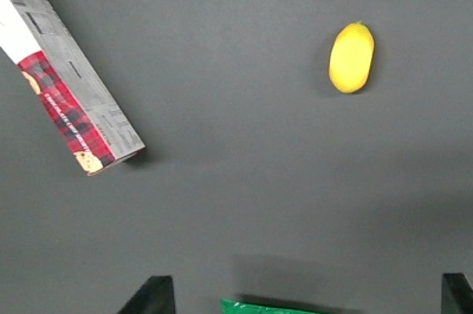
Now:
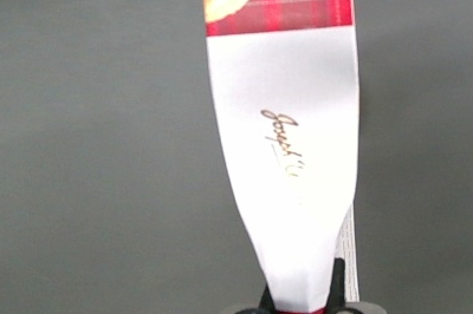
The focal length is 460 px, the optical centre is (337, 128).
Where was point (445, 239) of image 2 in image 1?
[430, 185]
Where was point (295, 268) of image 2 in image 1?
moved
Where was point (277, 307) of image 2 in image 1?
on the gripper
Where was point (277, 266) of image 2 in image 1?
moved
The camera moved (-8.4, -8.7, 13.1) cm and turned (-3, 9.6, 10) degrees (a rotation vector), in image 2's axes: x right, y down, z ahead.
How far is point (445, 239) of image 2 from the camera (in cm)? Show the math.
In image 1: (430, 185)
Lens distortion: small
Corrected for the turn = (430, 185) rotated by (3, -9.6, -10) degrees = (358, 150)
Shift in y = 150 - 239 = -89 px
Pixels from centre = 150 - 128 = 22 px
Depth = (focal length · move down - pixels from centre · move ahead) / shift = (460 · (-8.7) - 22 · 13.1) / (-89) = (-4002 - 288.2) / (-89) = -4290.2 / (-89) = 48.2 cm
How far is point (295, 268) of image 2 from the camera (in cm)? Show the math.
In image 1: it moved, so can't triangulate
Depth by eye ≈ 11.8 cm
